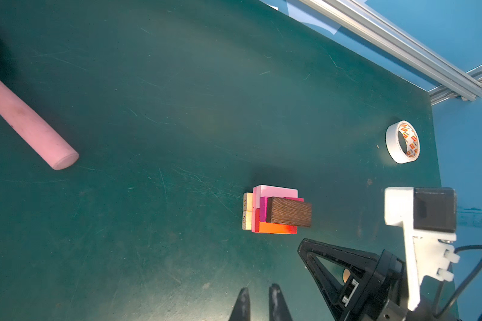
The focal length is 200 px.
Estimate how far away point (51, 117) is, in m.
0.222
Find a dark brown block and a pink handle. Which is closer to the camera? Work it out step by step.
Dark brown block: pixel (285, 211), depth ≈ 24.8 cm
Pink handle: pixel (30, 126), depth ≈ 19.2 cm
Depths: 19.2 < 24.8
Closer to the camera: pink handle
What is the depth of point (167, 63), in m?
0.285
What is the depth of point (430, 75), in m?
0.493
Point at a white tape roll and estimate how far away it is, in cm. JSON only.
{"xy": [402, 127], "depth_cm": 48.5}
